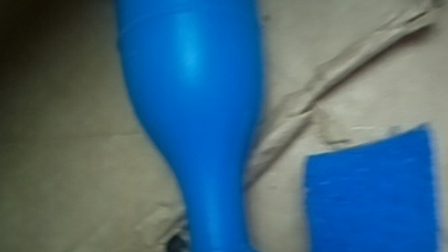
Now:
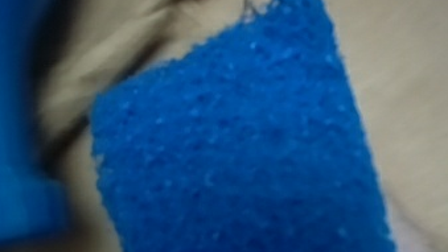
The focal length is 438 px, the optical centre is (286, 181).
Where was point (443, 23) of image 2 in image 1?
out of view
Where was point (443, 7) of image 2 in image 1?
out of view
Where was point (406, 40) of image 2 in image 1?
out of view
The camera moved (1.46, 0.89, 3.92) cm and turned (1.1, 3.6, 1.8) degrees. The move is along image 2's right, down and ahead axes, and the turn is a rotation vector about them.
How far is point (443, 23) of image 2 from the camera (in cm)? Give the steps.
In image 1: out of view, so can't triangulate
Estimated depth ≈ 6.3 cm
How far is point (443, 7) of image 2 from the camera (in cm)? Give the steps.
In image 1: out of view, so can't triangulate
Estimated depth ≈ 6.3 cm
